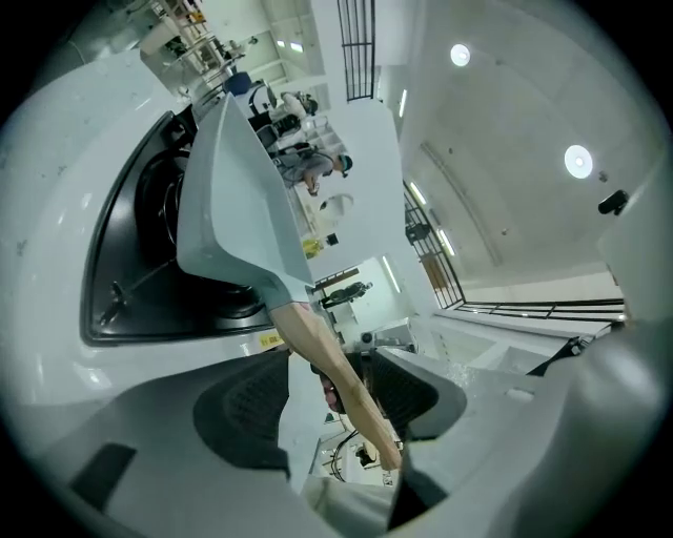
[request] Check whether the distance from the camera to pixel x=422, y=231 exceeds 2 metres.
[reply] Yes.
